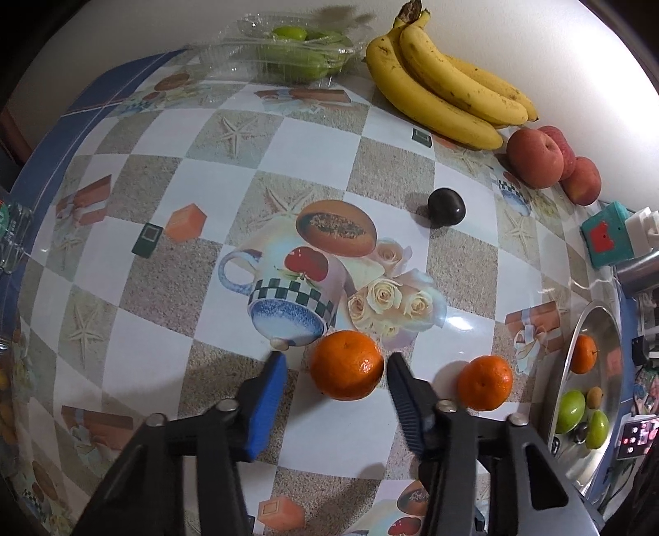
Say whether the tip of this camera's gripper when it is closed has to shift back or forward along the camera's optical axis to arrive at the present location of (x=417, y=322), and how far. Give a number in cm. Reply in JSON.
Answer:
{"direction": "forward", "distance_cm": 2.6}

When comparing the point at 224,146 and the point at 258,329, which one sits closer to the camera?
the point at 258,329

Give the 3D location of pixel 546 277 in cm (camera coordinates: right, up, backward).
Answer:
(21.2, 1.3, -18.6)

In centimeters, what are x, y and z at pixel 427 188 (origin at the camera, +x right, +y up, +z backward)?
(7.5, 8.1, -18.1)

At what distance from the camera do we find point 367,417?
0.138 meters

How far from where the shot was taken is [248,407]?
0.075 m

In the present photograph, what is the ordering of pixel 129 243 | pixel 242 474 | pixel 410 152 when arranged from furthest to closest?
pixel 410 152, pixel 129 243, pixel 242 474

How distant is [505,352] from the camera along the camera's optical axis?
6.37 inches

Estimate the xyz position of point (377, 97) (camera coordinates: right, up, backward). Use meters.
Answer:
(0.047, 0.206, -0.209)

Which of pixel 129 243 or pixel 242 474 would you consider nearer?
pixel 242 474

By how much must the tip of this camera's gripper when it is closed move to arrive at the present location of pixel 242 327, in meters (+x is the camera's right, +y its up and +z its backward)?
(-0.053, 0.013, -0.010)

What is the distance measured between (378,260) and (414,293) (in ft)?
0.105

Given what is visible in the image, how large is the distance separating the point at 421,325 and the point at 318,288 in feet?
0.229

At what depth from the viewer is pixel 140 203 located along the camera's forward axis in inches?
5.71

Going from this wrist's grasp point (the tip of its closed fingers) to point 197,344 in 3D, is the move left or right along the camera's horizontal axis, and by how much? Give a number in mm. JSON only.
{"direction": "left", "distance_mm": 81}

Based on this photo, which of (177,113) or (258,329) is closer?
(258,329)

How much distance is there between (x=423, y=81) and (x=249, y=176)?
0.191 metres

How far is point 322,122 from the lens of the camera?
7.17 inches

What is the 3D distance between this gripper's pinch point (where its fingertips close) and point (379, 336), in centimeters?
3.5

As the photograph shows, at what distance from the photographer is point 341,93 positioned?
20.3 centimetres

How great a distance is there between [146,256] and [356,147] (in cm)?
17.9

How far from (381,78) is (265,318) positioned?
238 millimetres

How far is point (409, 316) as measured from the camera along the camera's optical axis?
156 mm

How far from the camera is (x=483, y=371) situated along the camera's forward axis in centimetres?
12.8

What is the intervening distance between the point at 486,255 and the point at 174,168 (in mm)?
260

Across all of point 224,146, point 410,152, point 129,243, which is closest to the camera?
point 129,243

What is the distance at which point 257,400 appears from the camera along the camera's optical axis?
7.9 centimetres
